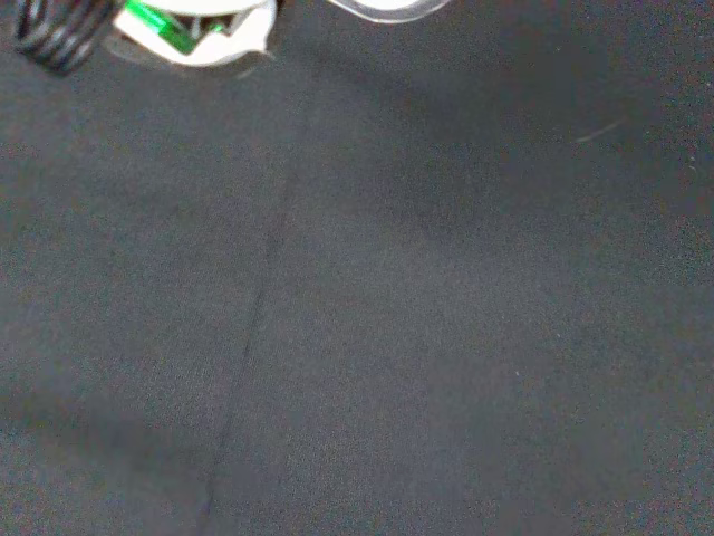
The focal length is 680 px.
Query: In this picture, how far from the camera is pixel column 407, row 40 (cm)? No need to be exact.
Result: The distance between the lens and pixel column 407, row 40 is 30 centimetres.
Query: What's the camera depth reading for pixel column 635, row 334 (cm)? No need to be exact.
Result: The camera is separated from pixel column 635, row 334 by 26 centimetres.
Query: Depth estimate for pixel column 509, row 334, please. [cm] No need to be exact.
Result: From the lens, pixel column 509, row 334 is about 24 centimetres away.
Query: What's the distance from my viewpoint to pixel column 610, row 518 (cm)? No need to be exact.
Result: Pixel column 610, row 518 is at a depth of 22 centimetres.
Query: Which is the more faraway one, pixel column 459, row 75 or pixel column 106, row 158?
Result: Looking at pixel column 459, row 75 and pixel column 106, row 158, the one further back is pixel column 459, row 75.
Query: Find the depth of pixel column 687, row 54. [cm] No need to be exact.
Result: The camera depth at pixel column 687, row 54 is 36 centimetres.
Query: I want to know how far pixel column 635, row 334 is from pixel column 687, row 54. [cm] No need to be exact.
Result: The distance of pixel column 635, row 334 from pixel column 687, row 54 is about 18 centimetres.
